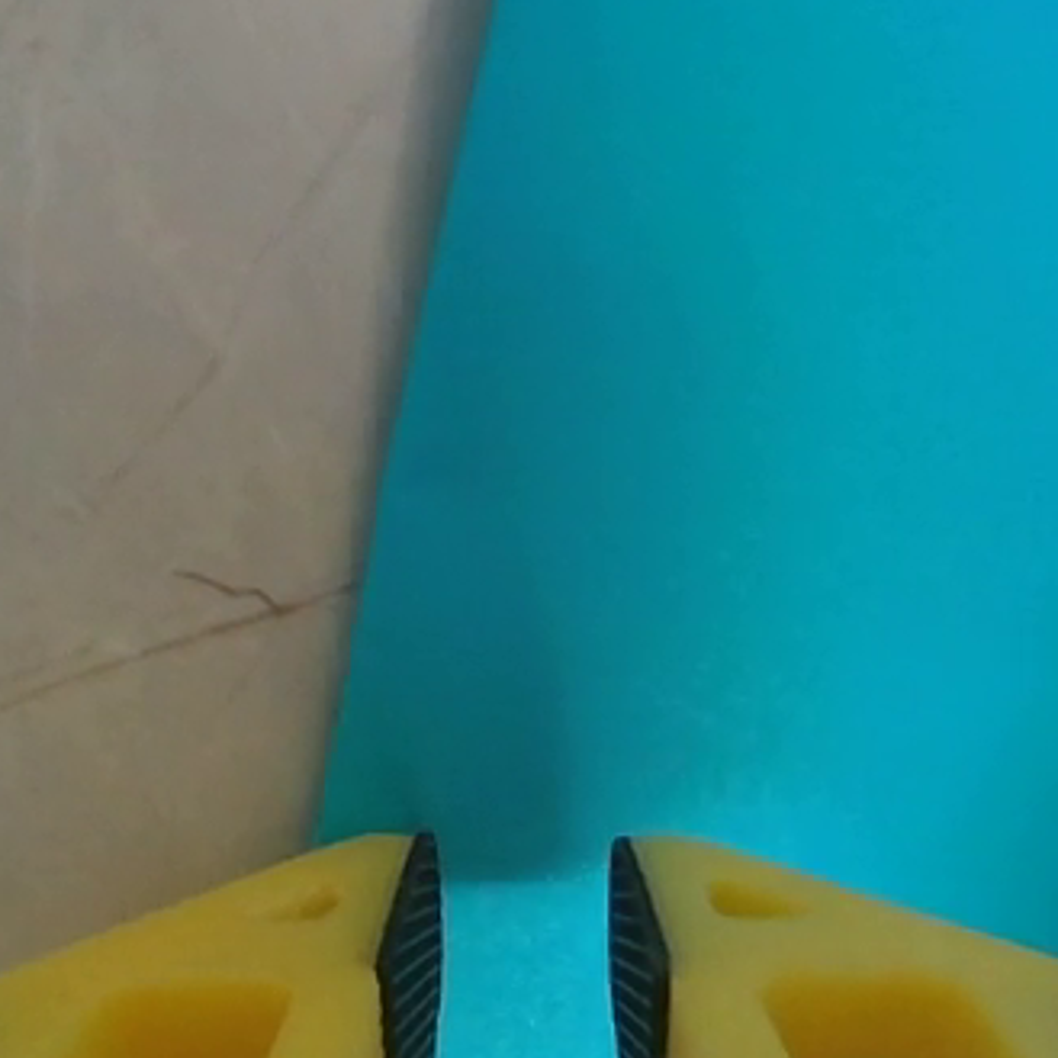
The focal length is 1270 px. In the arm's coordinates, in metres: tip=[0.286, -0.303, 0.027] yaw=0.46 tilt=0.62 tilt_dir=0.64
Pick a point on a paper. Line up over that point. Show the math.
Paper: at (914, 358)
Going straight down, the gripper lands at: (476, 854)
Error right in the image ≈ 0.039 m
Error up in the image ≈ 0.034 m
Image right, in the arm's axes = (cos(yaw), sin(yaw)) = (cos(0.46), sin(0.46)) = (0.896, 0.444)
Image up, in the arm's axes = (-sin(yaw), cos(yaw)) = (-0.444, 0.896)
Move = error right × image right + error up × image up = 0.039 × (0.896, 0.444) + 0.034 × (-0.444, 0.896) = (0.020, 0.048) m
Goal = tip + move = (0.286, -0.303) + (0.020, 0.048) = (0.306, -0.255) m
Distance to move = √(0.020² + 0.048²) = 0.052 m
Lined up before moving (within 0.02 m)? 0.052 ≥ 0.02, so no
